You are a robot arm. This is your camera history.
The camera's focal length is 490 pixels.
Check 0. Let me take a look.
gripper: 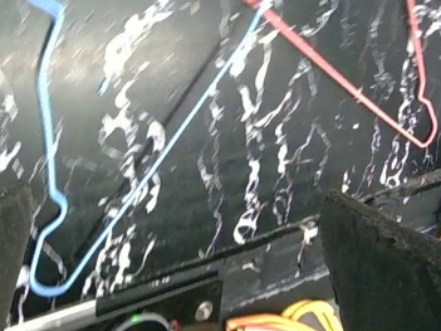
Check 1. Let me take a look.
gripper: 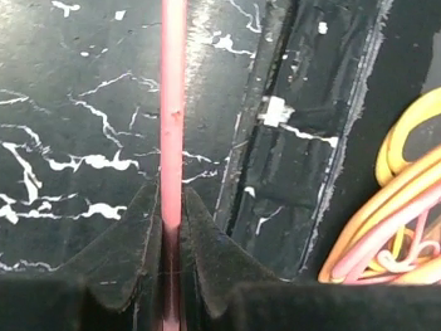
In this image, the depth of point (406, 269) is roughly 375 millimeters.
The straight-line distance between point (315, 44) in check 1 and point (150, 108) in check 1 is 130 millimeters.
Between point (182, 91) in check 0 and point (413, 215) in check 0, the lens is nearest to point (182, 91) in check 0.
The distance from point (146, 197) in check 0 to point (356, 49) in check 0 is 241 millimeters.
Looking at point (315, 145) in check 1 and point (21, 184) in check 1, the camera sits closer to point (21, 184) in check 1.
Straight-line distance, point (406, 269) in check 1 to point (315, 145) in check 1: 111 millimeters.
